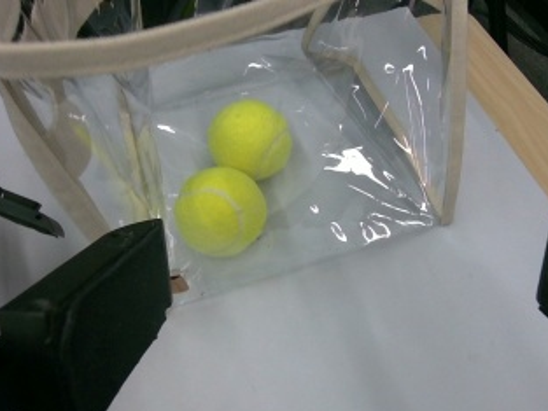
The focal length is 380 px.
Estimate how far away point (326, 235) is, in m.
0.32
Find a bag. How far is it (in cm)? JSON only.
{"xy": [284, 48], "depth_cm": 39.4}
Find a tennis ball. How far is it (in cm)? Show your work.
Position in the image: (219, 203)
Edge pixels: (181, 192), (261, 232)
Apparent size = sqrt((261 - 181)^2 + (232 - 192)^2) = 89 px
Real size: about 6.4 cm
Depth = focal length * real size / apparent size = 380 * 6.4 / 89 = 27.3 cm
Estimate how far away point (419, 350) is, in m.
0.28
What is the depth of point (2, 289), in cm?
28.5
